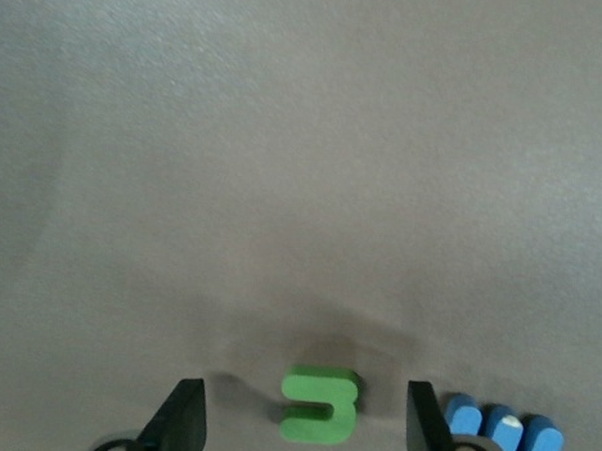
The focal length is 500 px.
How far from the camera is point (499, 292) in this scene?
0.500ft

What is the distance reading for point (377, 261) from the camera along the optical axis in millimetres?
154

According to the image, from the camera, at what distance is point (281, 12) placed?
14.6cm

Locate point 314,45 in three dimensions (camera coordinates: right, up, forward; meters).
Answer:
(0.004, 0.053, 0.147)

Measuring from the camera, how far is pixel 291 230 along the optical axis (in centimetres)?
15.5

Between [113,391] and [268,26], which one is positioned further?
[113,391]

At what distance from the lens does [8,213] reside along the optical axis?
16.2 centimetres

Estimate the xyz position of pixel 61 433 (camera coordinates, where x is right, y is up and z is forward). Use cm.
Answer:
(-8.1, -7.0, 17.2)

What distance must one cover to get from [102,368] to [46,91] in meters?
0.089

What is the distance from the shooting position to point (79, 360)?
167 millimetres

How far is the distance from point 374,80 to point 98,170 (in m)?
0.089

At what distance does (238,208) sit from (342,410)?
0.071 m

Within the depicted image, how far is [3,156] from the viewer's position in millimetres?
160

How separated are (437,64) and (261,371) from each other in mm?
110

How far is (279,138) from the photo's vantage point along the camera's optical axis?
5.96 inches

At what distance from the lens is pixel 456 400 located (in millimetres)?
157

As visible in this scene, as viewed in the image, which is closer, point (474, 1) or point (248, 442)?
point (474, 1)

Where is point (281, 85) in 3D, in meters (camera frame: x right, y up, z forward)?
(-0.006, 0.042, 0.149)

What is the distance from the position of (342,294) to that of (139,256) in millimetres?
65
